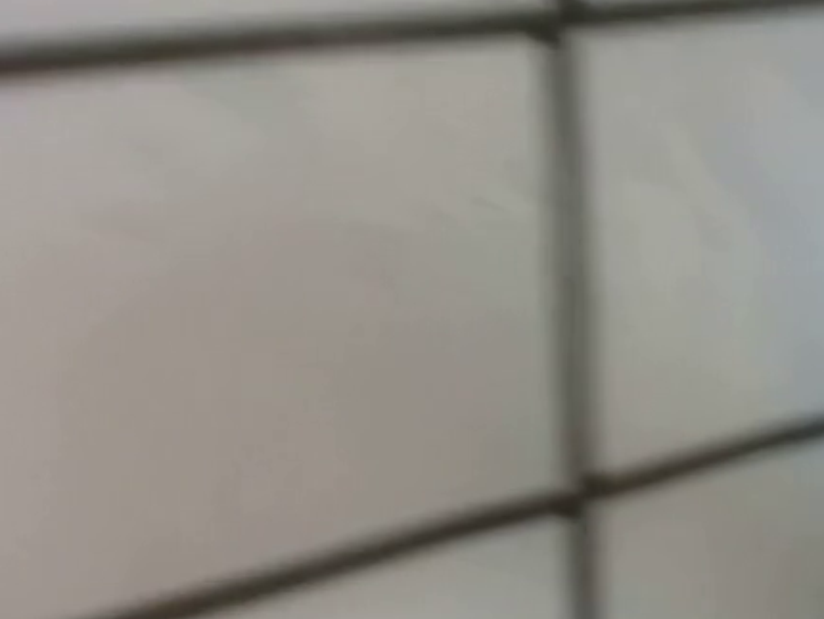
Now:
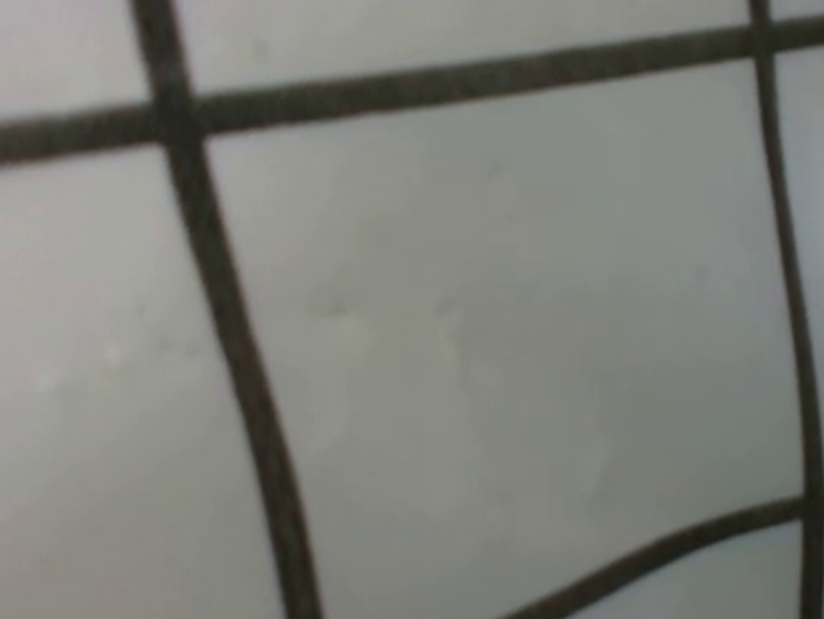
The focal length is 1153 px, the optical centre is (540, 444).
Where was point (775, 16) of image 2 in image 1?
out of view
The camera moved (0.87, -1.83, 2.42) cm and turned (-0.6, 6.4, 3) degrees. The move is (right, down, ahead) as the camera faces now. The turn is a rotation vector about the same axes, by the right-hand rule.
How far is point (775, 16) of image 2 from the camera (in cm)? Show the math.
Match in image 1: out of view, so can't triangulate
Depth ≈ 14.4 cm
